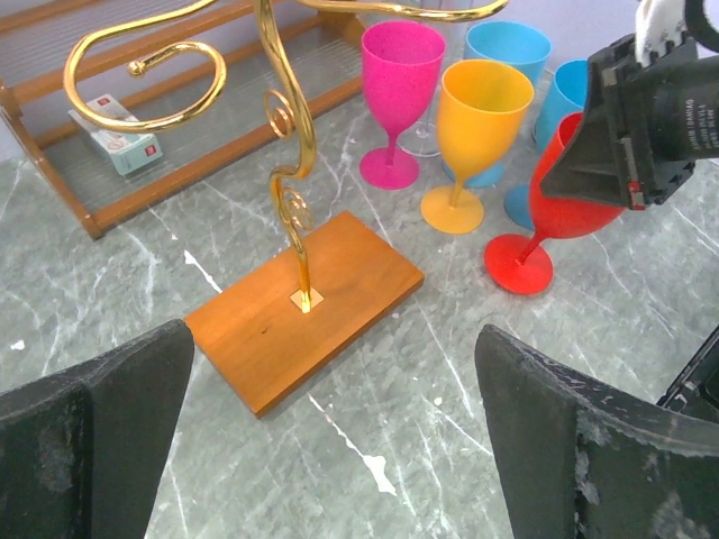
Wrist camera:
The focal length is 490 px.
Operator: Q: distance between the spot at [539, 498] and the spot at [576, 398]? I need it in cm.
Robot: 2.6 cm
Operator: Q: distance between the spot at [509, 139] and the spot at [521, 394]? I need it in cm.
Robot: 38.5 cm
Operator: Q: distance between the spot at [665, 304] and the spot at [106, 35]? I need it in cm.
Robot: 54.1 cm
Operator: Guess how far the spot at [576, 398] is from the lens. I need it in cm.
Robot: 8.7 cm
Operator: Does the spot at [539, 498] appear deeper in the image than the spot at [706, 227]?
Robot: Nope
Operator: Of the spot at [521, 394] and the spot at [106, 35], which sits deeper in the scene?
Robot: The spot at [106, 35]
